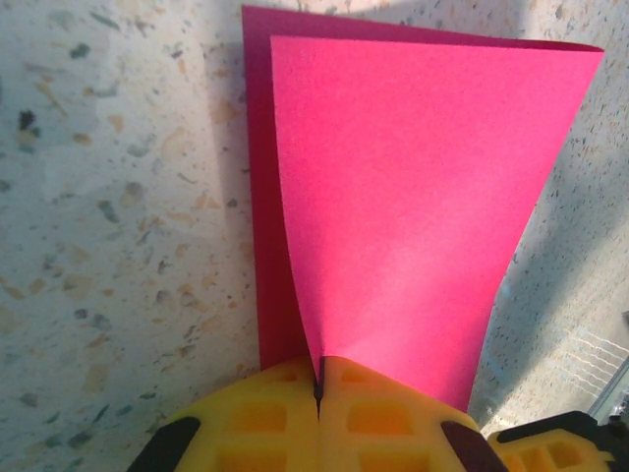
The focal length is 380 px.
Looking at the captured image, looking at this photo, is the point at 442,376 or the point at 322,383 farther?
the point at 442,376

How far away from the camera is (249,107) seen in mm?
62

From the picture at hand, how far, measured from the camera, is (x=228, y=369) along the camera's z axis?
0.078 meters

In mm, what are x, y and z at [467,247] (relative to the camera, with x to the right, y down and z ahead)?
(47, 4, 118)

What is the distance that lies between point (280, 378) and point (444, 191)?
6.1cm

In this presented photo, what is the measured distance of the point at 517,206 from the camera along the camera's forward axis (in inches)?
5.12

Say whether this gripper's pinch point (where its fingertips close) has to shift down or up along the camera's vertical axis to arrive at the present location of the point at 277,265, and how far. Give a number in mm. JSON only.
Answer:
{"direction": "up", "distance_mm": 28}

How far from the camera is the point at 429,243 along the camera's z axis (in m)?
0.104

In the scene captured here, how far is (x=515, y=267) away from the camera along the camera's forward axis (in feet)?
0.509

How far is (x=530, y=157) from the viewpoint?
121 mm

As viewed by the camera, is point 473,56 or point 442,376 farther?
point 442,376

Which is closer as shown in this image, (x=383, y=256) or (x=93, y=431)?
(x=93, y=431)

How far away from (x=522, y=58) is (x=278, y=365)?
0.096 metres

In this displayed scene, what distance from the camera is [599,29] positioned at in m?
0.134

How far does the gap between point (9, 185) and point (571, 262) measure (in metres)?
0.234

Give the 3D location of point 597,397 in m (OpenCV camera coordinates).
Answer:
(0.318, 0.182, 0.426)

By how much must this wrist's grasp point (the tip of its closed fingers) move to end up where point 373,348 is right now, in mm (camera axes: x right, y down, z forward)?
(15, -3, 13)

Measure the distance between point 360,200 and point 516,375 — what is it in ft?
0.587

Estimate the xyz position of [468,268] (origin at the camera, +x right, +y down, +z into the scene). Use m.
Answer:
(0.050, 0.011, 0.123)

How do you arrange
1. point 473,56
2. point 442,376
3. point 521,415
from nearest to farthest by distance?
point 473,56
point 442,376
point 521,415

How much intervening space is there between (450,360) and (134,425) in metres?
0.110

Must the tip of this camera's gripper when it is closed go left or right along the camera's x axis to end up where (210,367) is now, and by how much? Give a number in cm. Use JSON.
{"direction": "left", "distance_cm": 2.2}

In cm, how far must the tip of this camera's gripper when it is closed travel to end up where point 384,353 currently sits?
2.6

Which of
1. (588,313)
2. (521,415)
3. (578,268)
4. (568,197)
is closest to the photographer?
(568,197)

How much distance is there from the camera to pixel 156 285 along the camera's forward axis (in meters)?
0.063

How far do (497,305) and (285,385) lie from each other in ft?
0.378

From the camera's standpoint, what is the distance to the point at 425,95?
0.080 metres
